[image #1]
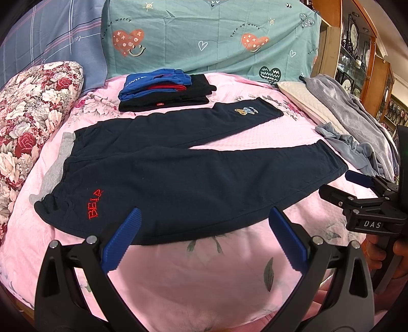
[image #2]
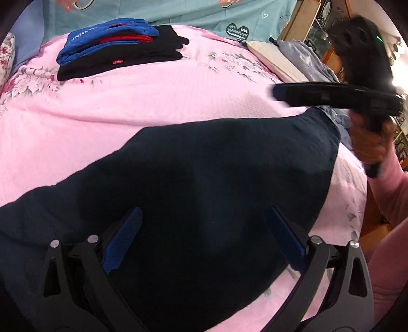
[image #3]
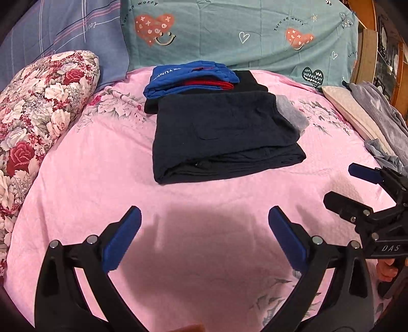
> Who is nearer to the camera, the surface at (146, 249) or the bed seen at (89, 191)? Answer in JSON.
{"estimate": "surface at (146, 249)"}
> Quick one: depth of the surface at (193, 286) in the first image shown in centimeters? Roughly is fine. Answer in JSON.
{"estimate_cm": 12}
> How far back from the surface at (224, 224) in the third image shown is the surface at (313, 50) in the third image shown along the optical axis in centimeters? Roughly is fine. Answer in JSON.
{"estimate_cm": 30}
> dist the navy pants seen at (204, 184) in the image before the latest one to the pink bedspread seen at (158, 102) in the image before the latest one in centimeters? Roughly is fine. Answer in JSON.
{"estimate_cm": 15}
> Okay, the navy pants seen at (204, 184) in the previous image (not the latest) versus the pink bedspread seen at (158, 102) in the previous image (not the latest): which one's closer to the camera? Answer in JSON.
{"estimate": "navy pants"}
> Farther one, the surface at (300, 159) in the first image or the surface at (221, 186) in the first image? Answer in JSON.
{"estimate": "surface at (300, 159) in the first image"}
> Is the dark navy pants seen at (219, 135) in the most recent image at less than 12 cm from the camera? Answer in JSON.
{"estimate": false}
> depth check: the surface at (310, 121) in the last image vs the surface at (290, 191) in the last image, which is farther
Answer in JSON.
{"estimate": "surface at (310, 121) in the last image"}
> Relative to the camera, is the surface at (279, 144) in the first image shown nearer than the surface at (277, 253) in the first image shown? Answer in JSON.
{"estimate": false}
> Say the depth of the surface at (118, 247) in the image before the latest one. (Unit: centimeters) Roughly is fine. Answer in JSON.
{"estimate_cm": 7}
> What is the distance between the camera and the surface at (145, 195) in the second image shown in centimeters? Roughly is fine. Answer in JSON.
{"estimate_cm": 11}
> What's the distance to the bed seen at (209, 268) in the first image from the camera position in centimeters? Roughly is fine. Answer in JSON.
{"estimate_cm": 14}
